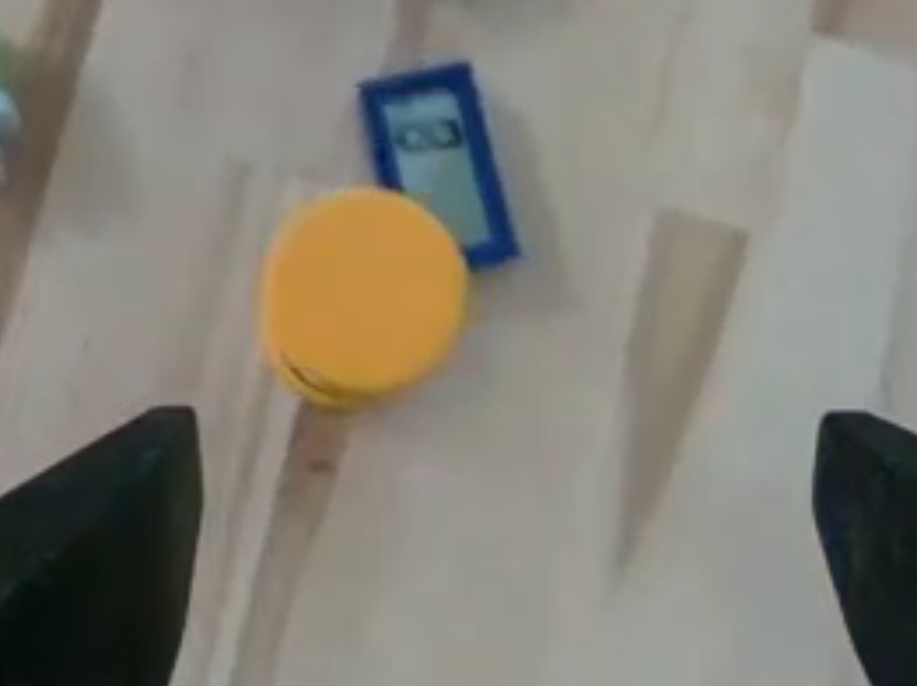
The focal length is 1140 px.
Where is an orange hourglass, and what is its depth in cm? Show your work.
Location: (362, 295)
Opposite edges: (367, 187), (367, 404)
Size in the image = 404 − 187 = 217 px
Real size ≈ 4.7 cm
Distance = focal length × real size / size in the image = 1140 × 4.7 / 217 = 24.7 cm
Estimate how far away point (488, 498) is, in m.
0.338
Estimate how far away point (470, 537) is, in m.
0.336
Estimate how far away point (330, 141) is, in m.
0.348
